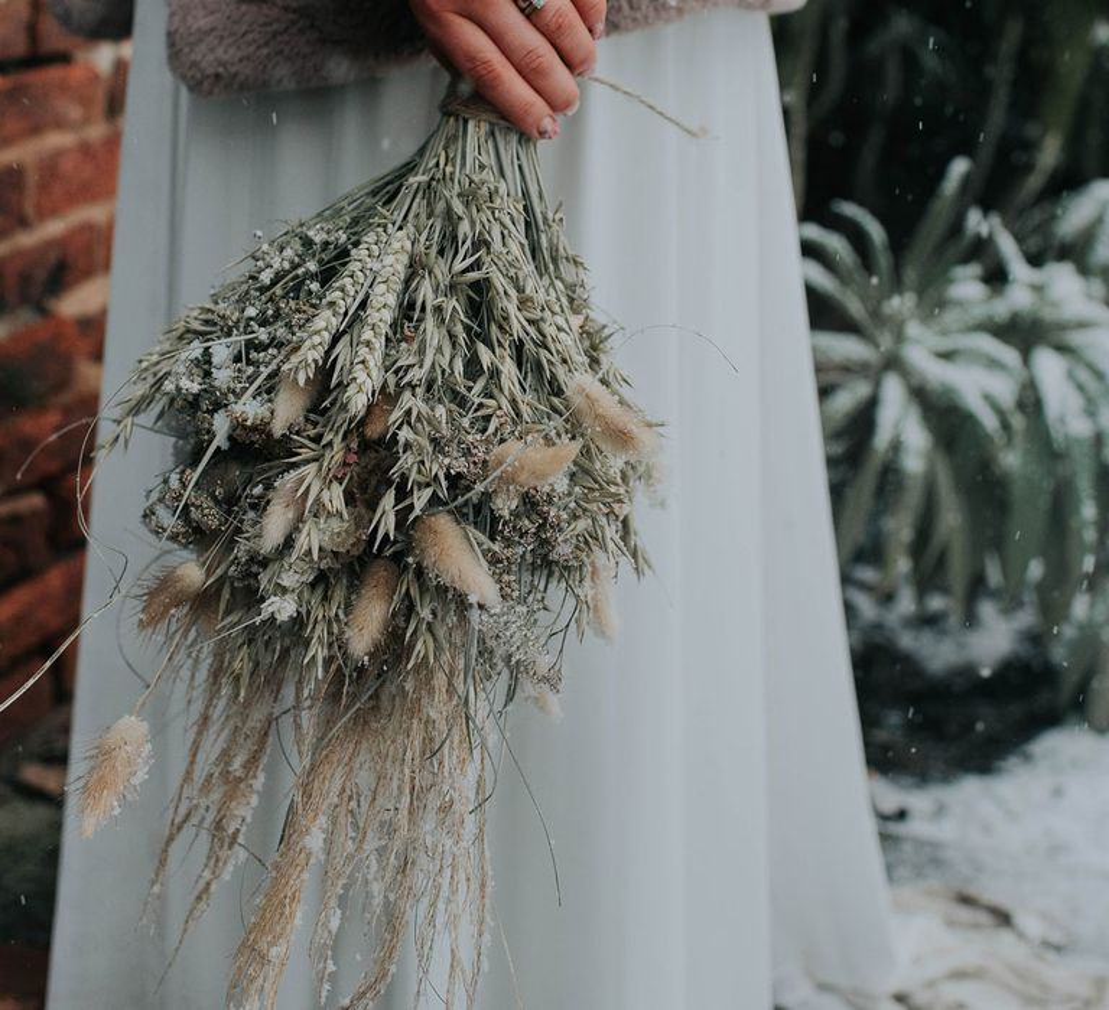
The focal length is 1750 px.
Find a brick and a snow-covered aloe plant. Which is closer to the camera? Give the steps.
Brick: at (77, 175), depth ≈ 148.6 cm
Snow-covered aloe plant: at (910, 393), depth ≈ 164.0 cm
Depths: 148.6 < 164.0
Closer to the camera: brick
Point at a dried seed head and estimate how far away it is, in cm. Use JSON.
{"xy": [377, 325], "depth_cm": 70.7}
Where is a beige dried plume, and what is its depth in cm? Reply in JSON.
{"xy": [114, 772], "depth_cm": 69.7}
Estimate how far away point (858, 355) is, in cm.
165.0
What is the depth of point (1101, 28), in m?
1.595
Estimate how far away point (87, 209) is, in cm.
150.8
